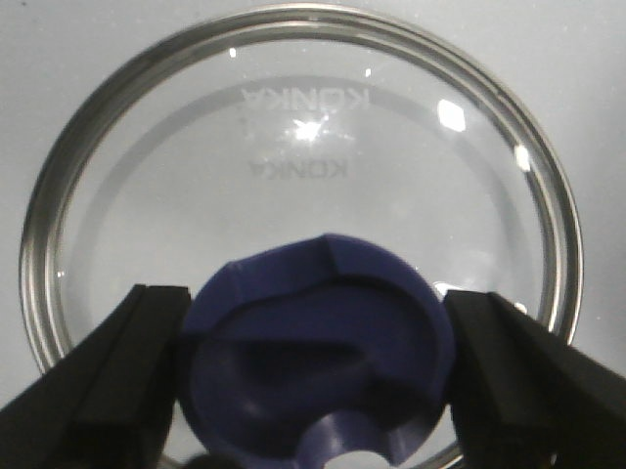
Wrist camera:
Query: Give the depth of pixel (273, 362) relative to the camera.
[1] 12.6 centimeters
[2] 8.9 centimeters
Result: 2
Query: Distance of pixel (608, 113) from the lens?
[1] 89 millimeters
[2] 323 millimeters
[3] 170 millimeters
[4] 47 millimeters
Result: 3
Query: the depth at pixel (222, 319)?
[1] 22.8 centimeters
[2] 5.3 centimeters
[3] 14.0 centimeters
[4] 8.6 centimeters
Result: 4
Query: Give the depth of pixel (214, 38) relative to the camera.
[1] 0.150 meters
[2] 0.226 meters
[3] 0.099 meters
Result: 1
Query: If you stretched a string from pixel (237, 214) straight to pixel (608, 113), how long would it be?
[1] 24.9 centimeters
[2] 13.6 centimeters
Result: 2
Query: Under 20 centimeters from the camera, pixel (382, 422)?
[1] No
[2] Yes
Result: 2
